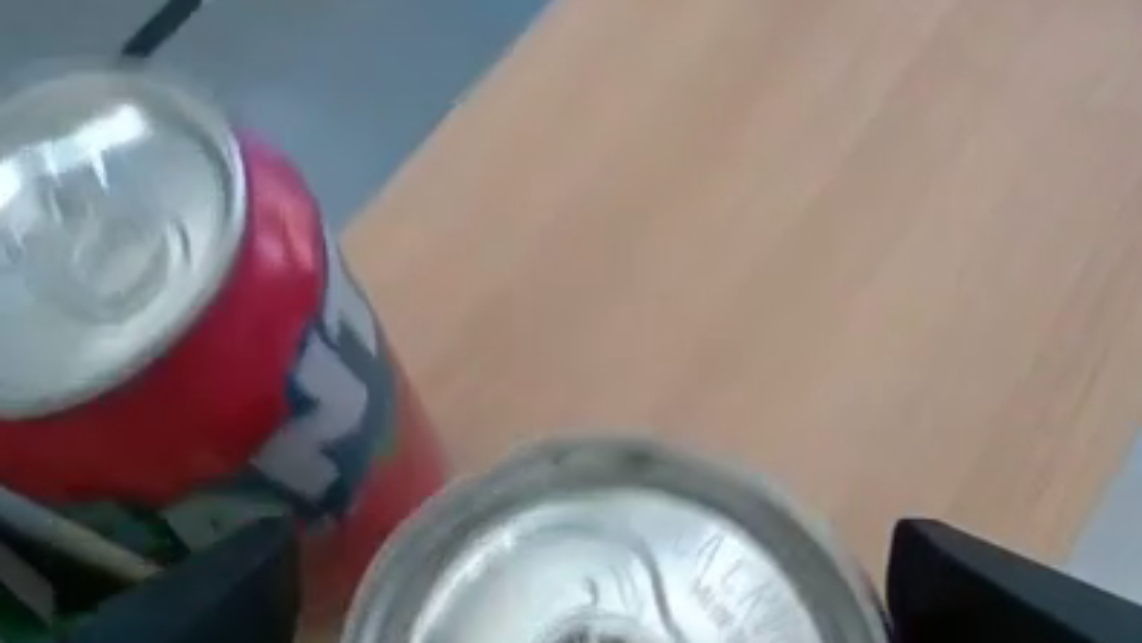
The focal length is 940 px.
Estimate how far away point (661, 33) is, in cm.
28.8
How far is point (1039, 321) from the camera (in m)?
0.235
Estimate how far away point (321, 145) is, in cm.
145.8
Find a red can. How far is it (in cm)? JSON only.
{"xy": [125, 324], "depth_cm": 12.3}
